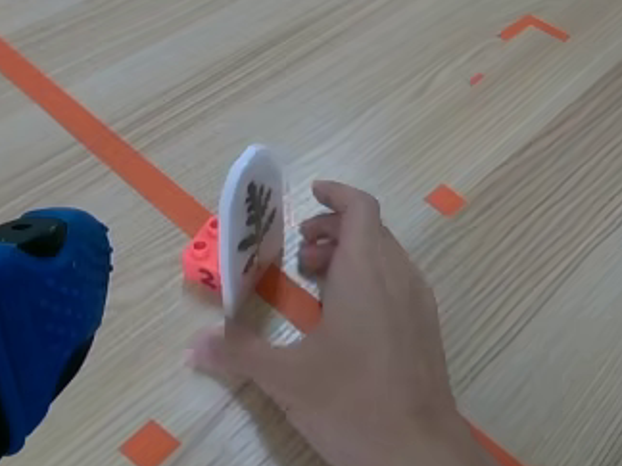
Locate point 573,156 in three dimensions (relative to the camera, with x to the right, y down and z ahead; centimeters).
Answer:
(16.8, -4.9, 47.5)

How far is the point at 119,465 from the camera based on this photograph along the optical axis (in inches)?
13.44

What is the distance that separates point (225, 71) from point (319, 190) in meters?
0.169

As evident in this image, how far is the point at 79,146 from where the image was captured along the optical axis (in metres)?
0.470

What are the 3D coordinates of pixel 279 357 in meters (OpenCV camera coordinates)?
(-0.013, 0.054, 0.330)

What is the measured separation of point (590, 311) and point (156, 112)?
11.53 inches

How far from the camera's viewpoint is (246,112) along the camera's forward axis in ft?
1.625

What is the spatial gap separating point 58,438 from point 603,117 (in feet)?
1.268

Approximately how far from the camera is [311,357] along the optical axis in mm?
318

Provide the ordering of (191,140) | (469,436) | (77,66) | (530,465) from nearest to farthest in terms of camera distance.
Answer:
(469,436), (530,465), (191,140), (77,66)

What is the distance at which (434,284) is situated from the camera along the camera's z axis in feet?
1.338

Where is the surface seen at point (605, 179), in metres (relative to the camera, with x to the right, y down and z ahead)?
(0.185, -0.034, 0.463)

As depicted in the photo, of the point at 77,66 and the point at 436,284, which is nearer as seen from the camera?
the point at 436,284

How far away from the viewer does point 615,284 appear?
1.342 ft

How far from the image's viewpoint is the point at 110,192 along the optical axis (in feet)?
1.465

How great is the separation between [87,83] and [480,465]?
0.366 metres

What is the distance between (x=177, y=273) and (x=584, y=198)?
24.5 centimetres

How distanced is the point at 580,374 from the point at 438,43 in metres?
0.280

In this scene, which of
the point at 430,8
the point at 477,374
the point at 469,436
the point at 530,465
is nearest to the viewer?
the point at 469,436

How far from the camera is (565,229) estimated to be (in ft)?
1.426

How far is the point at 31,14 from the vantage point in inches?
21.99

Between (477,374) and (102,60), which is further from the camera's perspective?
(102,60)

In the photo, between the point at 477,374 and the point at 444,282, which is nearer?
the point at 477,374
